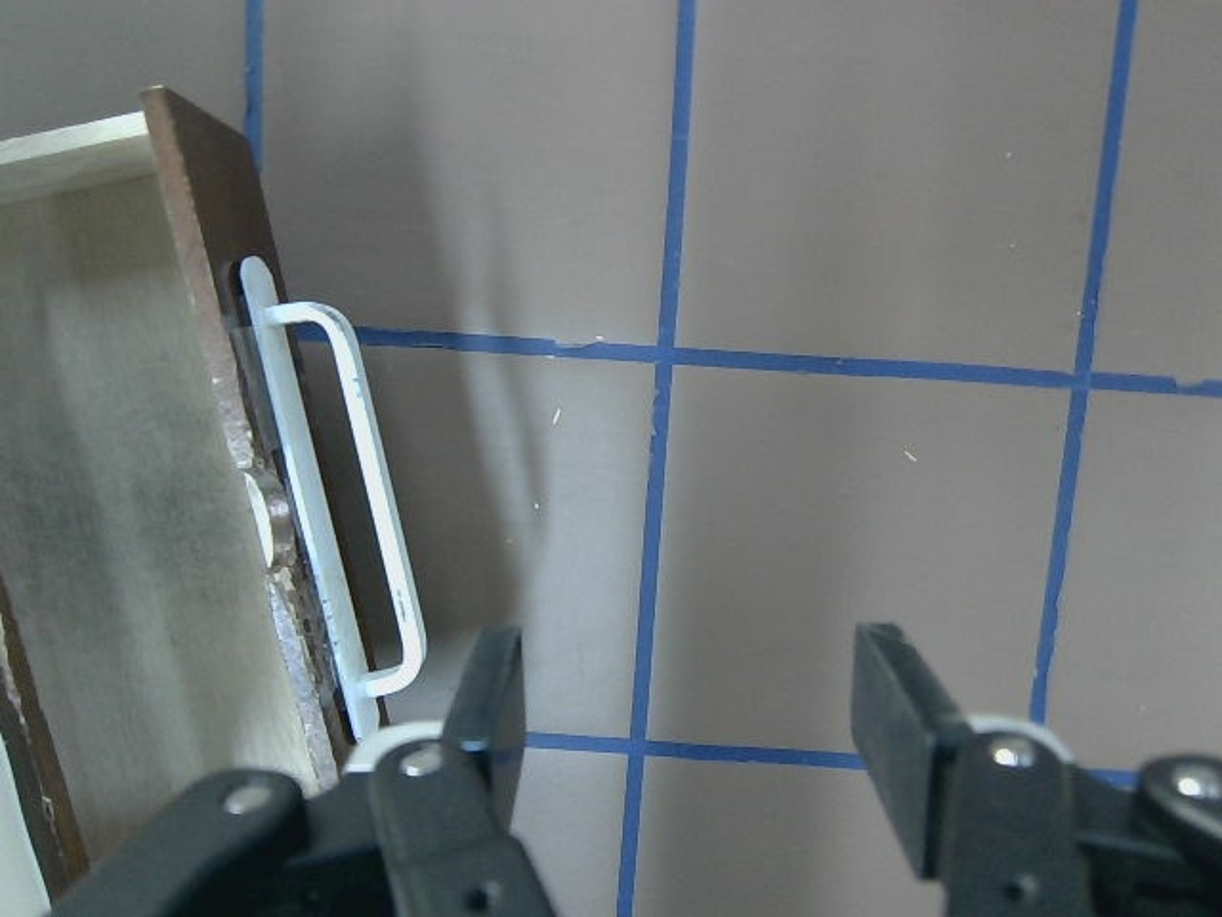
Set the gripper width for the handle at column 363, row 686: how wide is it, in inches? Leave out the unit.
1.5
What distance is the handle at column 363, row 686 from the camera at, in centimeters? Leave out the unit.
36.8
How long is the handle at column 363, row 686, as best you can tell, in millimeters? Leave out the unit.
160
